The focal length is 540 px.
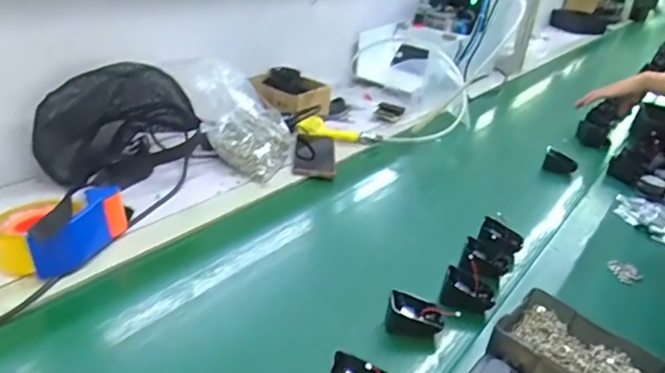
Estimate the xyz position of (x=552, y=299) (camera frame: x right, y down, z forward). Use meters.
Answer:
(0.264, 0.136, 0.654)

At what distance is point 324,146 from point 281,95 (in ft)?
0.45

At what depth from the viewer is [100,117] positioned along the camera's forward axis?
892 millimetres

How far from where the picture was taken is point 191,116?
909 millimetres

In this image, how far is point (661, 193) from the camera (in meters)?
1.08

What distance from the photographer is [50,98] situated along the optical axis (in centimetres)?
81.3

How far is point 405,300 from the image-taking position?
653 millimetres

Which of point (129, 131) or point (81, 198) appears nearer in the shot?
point (81, 198)

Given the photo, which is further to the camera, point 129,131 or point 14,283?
point 129,131

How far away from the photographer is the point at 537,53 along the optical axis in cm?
237.4

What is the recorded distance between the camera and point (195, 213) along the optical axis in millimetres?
867

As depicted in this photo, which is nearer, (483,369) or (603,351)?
(483,369)

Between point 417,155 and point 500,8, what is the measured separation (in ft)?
1.94

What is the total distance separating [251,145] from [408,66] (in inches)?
28.56

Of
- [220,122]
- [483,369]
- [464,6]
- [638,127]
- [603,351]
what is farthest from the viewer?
[464,6]

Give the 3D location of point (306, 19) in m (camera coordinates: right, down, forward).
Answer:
(-0.066, -0.426, 1.384)

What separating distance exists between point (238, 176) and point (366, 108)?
1.622ft

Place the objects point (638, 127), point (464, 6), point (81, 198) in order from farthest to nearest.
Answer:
point (464, 6) → point (638, 127) → point (81, 198)

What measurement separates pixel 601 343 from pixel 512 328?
0.10 meters

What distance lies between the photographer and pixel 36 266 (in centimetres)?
62.5

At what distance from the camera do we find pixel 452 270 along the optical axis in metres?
0.71

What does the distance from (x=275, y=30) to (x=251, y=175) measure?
63.7 cm

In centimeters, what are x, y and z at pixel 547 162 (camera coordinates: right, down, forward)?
(45.7, -5.0, 115.7)
